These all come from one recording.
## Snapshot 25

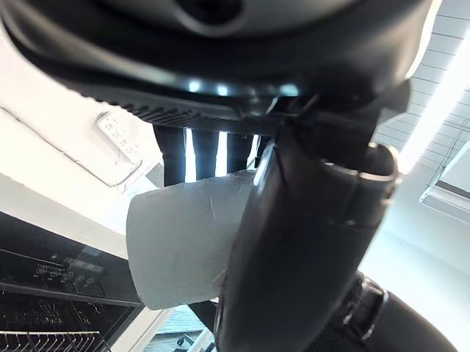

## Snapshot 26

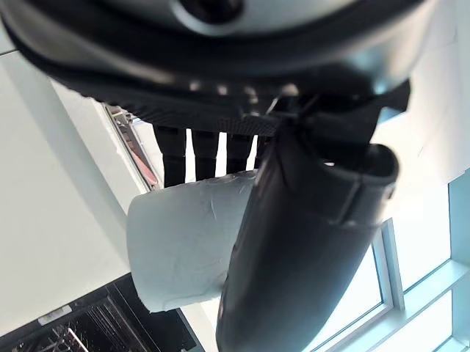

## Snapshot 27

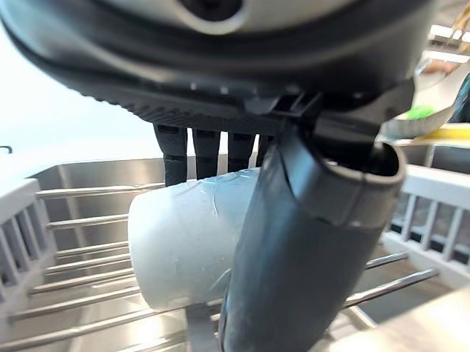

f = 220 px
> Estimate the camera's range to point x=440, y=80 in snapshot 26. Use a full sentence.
Along the camera's viewing axis, point x=440, y=80 in snapshot 26 is 103.8 centimeters out.
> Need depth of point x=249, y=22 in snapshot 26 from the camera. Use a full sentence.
The scene depth at point x=249, y=22 in snapshot 26 is 4.0 centimeters.
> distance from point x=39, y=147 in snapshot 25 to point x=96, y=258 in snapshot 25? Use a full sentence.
The real-world distance between point x=39, y=147 in snapshot 25 and point x=96, y=258 in snapshot 25 is approximately 52.0 centimeters.
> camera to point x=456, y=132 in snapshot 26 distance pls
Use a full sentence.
The camera is separated from point x=456, y=132 in snapshot 26 by 114.2 centimeters.
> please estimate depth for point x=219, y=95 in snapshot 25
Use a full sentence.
Point x=219, y=95 in snapshot 25 is at a depth of 5.1 centimeters.
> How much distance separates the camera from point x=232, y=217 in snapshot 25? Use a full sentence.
The z-distance from the camera to point x=232, y=217 in snapshot 25 is 9.2 centimeters.
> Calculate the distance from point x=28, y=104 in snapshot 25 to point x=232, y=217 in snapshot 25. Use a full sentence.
The distance separating point x=28, y=104 in snapshot 25 and point x=232, y=217 in snapshot 25 is roughly 83.1 centimeters.
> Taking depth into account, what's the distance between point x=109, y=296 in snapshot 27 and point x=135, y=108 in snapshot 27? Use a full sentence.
Going straight from point x=109, y=296 in snapshot 27 to point x=135, y=108 in snapshot 27 covers 12.7 centimeters.
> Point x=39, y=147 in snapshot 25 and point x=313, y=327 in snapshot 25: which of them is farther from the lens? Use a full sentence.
Out of point x=39, y=147 in snapshot 25 and point x=313, y=327 in snapshot 25, the one further from the camera is point x=39, y=147 in snapshot 25.
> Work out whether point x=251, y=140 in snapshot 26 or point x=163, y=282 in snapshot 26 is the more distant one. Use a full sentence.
Of point x=251, y=140 in snapshot 26 and point x=163, y=282 in snapshot 26, the more distant from the viewpoint is point x=251, y=140 in snapshot 26.
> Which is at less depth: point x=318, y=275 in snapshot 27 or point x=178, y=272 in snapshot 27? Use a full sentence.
In the comparison between point x=318, y=275 in snapshot 27 and point x=178, y=272 in snapshot 27, the closer to the camera is point x=318, y=275 in snapshot 27.
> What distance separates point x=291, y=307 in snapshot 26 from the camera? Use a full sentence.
By my estimate, point x=291, y=307 in snapshot 26 is 6.1 centimeters from the camera.
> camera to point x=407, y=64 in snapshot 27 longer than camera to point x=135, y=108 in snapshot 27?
No
